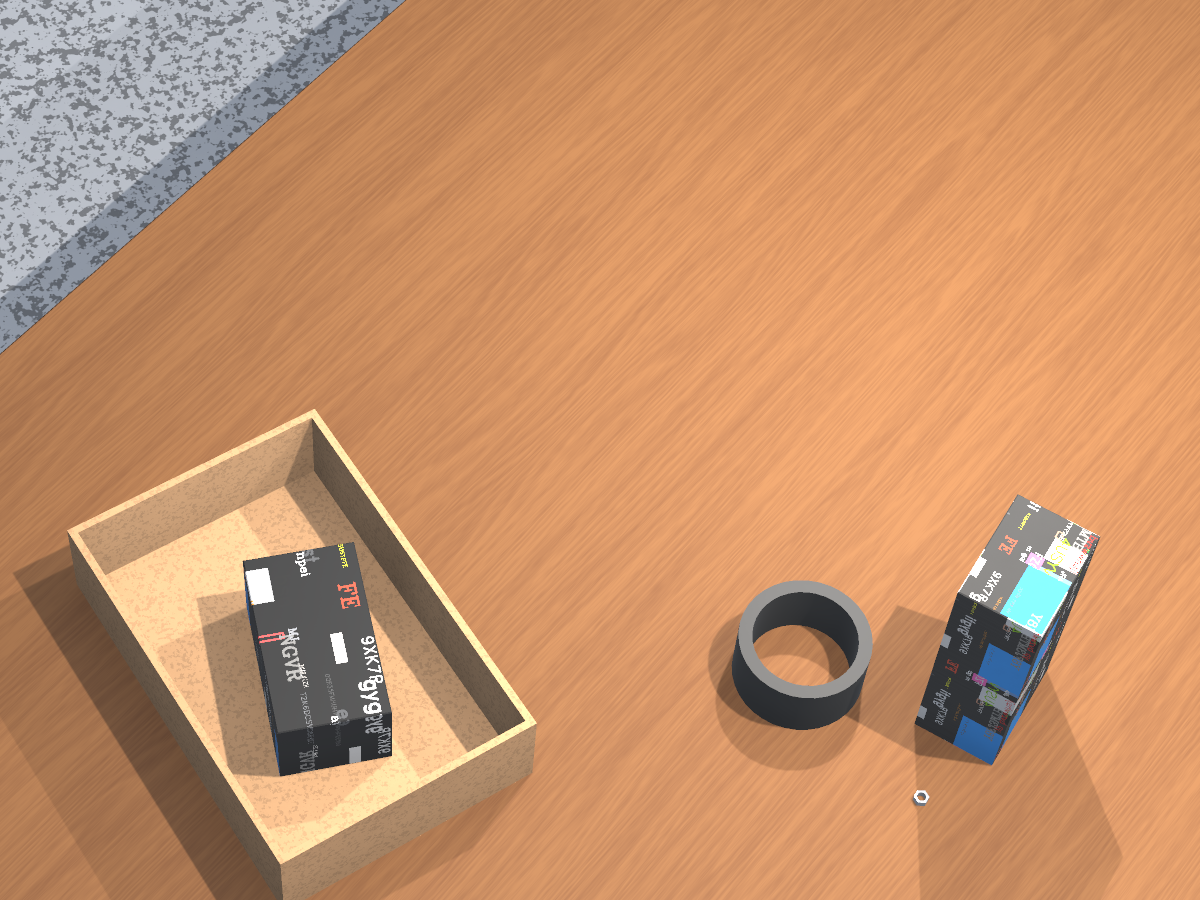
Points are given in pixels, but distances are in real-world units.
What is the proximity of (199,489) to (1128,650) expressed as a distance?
0.686 m

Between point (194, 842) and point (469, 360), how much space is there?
1.469 ft

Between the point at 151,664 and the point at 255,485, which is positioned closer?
the point at 151,664

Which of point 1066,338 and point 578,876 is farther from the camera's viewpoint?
point 1066,338

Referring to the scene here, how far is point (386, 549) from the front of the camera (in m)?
2.065

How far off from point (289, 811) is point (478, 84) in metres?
0.672

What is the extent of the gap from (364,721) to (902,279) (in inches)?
23.64

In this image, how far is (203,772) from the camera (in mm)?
1979

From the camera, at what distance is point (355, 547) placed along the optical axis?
2.106 metres

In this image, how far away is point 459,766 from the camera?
193.5 centimetres

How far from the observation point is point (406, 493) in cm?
213.7

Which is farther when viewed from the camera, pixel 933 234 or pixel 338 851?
pixel 933 234

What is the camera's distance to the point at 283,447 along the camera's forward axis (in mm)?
2089

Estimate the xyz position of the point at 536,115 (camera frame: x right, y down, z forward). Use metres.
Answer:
(-0.052, -0.273, 2.342)

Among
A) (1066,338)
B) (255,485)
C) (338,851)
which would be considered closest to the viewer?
(338,851)

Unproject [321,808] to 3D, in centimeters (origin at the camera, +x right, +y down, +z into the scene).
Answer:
(-19.3, 24.8, 199.0)

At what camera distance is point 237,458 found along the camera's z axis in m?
2.063

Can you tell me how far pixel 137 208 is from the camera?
3.362 metres

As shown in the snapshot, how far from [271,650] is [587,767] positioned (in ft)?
0.780

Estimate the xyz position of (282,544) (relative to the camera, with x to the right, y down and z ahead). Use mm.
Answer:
(-233, 69, 2104)

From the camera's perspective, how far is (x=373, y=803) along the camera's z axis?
1995 millimetres

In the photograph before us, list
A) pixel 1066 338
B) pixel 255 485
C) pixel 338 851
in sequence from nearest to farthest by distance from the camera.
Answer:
pixel 338 851, pixel 255 485, pixel 1066 338

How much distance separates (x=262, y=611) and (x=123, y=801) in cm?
16.2
